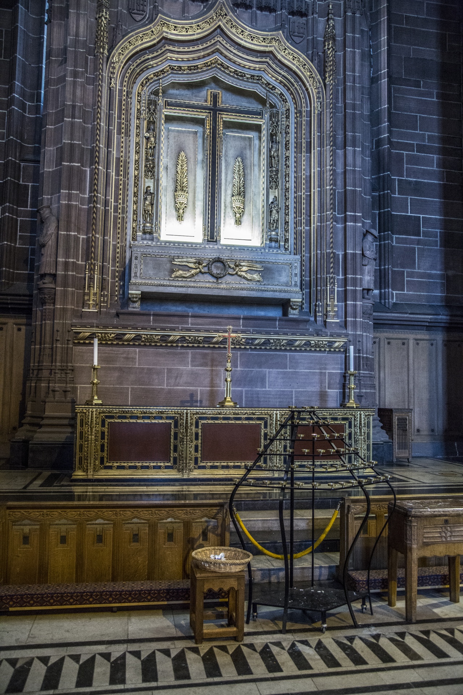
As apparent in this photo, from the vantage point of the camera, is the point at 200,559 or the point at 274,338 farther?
the point at 274,338

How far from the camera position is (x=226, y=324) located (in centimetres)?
941

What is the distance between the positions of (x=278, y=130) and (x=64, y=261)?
4540 millimetres

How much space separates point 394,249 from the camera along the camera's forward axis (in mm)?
11562

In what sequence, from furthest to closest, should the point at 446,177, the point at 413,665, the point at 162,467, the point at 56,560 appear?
the point at 446,177 → the point at 162,467 → the point at 56,560 → the point at 413,665

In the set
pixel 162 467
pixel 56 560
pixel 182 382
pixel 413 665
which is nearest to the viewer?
pixel 413 665

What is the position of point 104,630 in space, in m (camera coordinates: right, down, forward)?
(-0.90, 2.00, 4.11)

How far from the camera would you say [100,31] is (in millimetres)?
9461

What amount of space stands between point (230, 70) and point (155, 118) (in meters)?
1.67

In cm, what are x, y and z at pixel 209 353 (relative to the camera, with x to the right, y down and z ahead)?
(-34, 10, 917)

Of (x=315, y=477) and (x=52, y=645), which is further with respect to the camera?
(x=315, y=477)

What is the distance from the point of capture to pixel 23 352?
10031 millimetres

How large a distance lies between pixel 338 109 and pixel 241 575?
28.6ft

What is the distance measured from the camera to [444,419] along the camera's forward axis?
36.9ft

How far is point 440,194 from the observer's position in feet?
38.8

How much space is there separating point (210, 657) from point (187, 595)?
832mm

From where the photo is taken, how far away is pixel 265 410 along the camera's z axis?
7.57 meters

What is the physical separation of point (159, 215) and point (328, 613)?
7.11 meters

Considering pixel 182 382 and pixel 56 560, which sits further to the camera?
pixel 182 382

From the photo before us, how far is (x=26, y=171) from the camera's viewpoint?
10508 millimetres

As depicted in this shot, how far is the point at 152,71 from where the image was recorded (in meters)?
9.97

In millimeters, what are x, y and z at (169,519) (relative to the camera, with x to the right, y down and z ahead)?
(-511, 1406, 4770)

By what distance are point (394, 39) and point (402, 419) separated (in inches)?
308
